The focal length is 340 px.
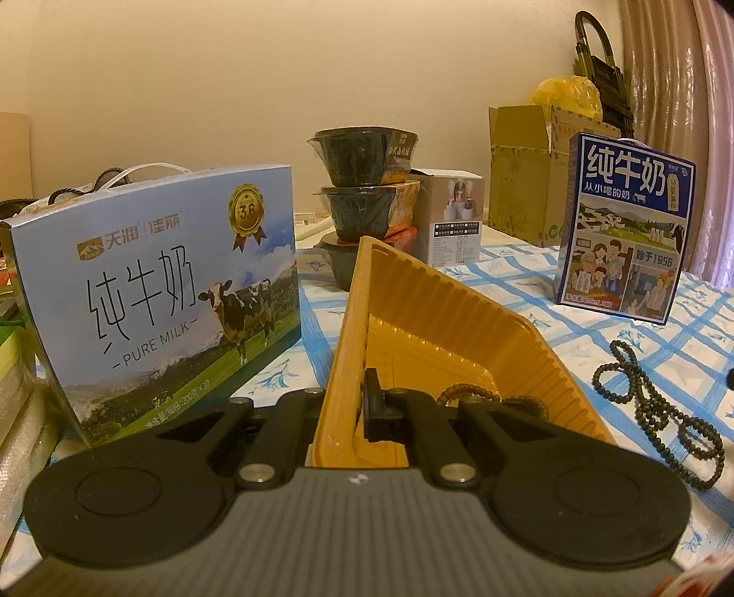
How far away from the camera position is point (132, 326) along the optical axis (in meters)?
0.198

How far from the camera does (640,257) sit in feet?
1.337

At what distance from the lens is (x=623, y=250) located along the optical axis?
42.0 centimetres

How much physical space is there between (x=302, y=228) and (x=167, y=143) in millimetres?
574

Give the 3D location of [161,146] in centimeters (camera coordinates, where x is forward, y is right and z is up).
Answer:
(92.1, -64.9, 47.4)

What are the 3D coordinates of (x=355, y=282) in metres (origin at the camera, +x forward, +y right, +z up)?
(0.217, -0.001, 0.005)

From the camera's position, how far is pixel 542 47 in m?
1.159

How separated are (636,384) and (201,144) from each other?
1.226 meters

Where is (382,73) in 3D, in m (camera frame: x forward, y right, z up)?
(1.056, 0.088, 0.782)

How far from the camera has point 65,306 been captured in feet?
0.488

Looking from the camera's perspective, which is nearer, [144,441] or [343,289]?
[144,441]

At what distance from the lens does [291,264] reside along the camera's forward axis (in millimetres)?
363

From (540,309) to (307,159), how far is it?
90.6 centimetres

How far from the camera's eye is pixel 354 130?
17.45 inches

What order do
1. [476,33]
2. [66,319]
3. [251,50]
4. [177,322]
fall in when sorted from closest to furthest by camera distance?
[66,319], [177,322], [251,50], [476,33]

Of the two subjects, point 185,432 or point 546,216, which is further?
point 546,216

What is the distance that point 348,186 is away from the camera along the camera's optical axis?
50.1 cm

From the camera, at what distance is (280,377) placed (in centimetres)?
33.2

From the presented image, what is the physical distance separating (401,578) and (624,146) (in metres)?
0.583

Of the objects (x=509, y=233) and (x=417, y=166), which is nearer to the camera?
(x=509, y=233)

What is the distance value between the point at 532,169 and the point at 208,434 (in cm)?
99.2

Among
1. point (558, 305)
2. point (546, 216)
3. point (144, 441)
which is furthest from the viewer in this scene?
point (546, 216)

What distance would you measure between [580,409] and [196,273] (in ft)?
1.020
